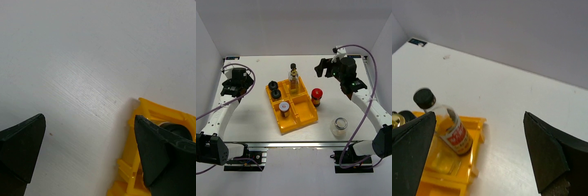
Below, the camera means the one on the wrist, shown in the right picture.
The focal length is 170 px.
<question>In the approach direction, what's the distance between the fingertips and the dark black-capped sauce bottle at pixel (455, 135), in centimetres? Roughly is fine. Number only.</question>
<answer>8</answer>
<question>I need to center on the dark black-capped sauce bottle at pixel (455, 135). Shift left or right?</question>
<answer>left</answer>
